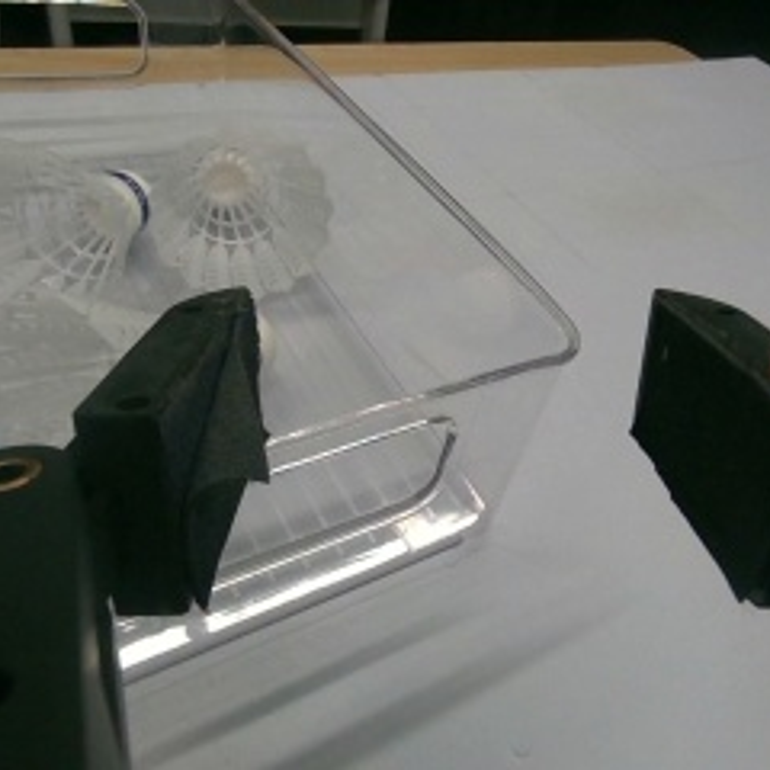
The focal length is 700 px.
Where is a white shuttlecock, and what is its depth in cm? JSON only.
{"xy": [245, 206], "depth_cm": 29.2}
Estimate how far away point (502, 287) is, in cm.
18.9
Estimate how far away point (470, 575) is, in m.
0.20
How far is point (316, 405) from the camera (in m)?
0.24
